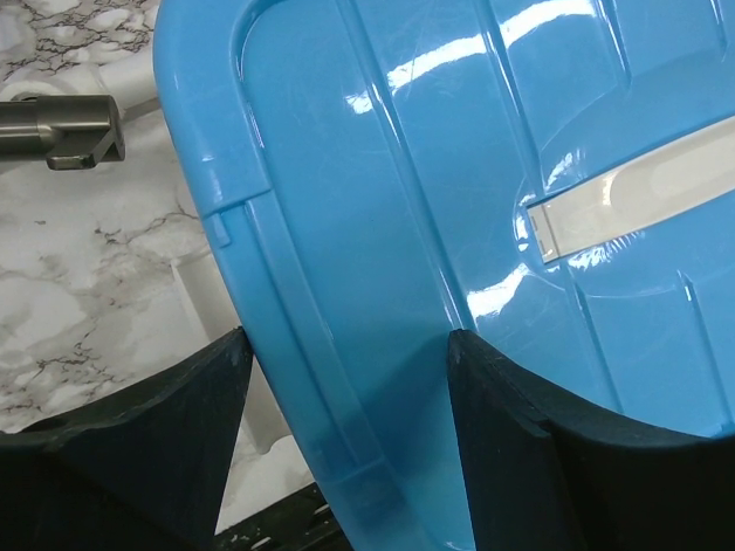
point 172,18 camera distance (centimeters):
12.2
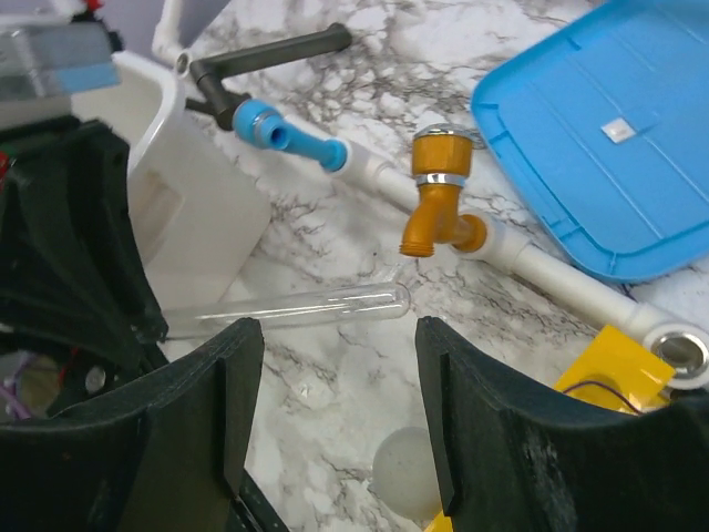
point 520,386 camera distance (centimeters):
8.4
